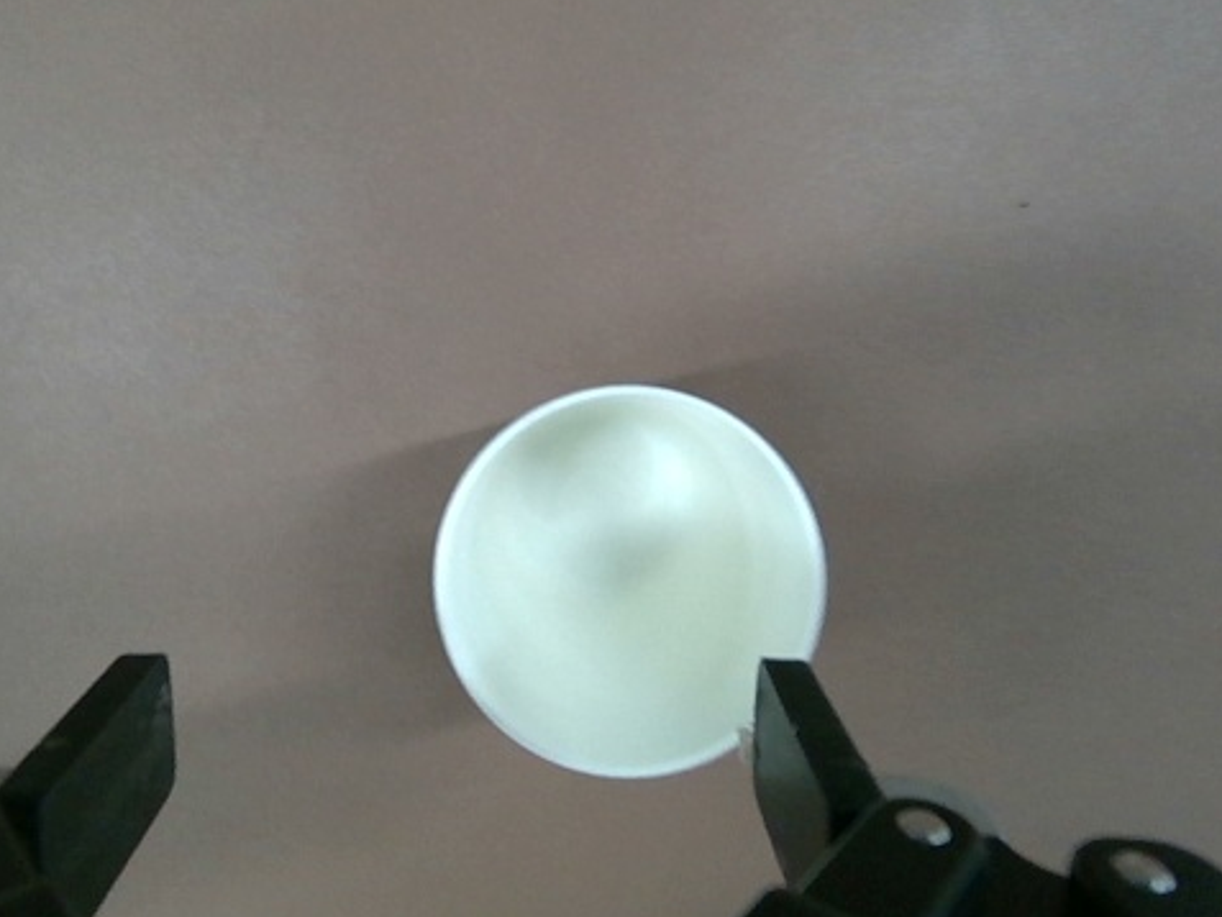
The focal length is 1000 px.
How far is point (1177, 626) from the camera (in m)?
0.276
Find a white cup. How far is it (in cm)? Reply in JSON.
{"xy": [628, 544], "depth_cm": 26.9}
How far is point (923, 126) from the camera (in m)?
0.273
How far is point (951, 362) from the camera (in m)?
0.274
